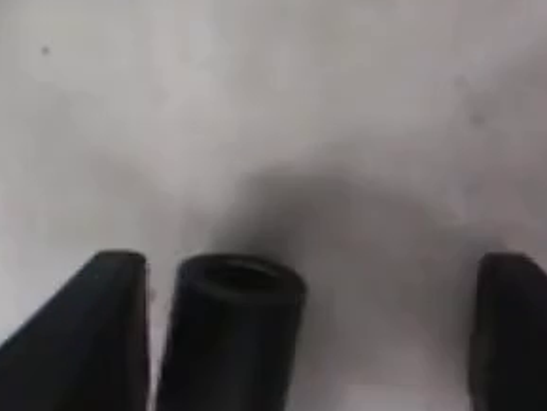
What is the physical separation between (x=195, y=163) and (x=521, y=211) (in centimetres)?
4.4

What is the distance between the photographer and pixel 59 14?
0.132 metres

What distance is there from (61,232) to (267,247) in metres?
0.031

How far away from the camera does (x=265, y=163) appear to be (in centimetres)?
12.9

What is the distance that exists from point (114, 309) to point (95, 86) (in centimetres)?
4.1

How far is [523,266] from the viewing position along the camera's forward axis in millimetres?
113

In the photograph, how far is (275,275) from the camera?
127mm

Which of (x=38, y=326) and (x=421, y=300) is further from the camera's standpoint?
(x=421, y=300)

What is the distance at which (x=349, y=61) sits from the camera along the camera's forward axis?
123 mm

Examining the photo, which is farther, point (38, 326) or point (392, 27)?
point (392, 27)

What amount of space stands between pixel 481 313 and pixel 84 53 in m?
0.065

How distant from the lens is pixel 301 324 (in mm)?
132

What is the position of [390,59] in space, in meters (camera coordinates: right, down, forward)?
(0.016, -0.019, 0.122)

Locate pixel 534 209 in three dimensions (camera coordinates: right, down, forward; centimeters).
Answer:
(3.4, 0.0, 12.1)

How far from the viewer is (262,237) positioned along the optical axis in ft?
0.430

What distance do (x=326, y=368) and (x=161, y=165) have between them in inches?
1.41

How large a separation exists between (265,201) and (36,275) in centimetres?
3.7

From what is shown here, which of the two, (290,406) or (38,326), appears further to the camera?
(290,406)

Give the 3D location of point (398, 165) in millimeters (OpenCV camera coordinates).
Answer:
(17, -5, 124)

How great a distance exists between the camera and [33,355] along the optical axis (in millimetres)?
93

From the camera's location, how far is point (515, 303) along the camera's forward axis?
0.103m
